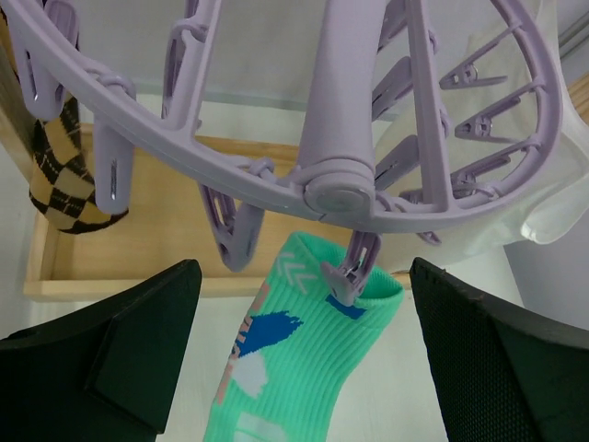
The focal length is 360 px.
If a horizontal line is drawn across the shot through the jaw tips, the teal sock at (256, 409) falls below it.
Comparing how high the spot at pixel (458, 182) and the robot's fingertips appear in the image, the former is higher.
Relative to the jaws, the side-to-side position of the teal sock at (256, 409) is 3.1 centimeters to the left.
